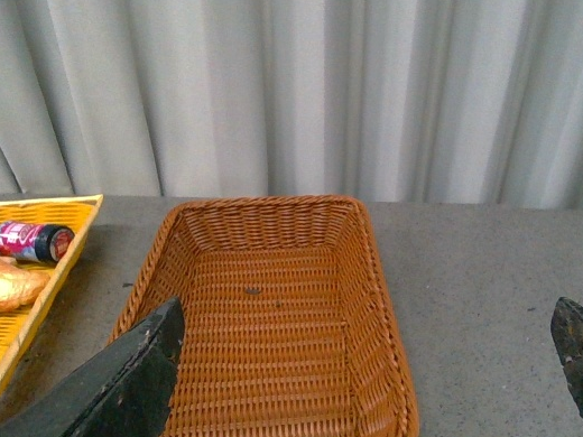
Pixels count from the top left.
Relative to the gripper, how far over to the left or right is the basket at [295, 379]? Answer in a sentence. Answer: Measured left/right from the fingertips, the basket at [295, 379] sits 3.3 cm left.
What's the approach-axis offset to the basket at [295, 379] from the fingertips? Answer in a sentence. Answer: Along the tool axis, the basket at [295, 379] sits beyond the tool tip by 20.0 cm.
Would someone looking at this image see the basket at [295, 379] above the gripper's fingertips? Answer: No.
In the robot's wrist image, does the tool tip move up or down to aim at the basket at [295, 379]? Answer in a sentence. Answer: Per the wrist feed, pointing the jaws at the basket at [295, 379] needs a move down.
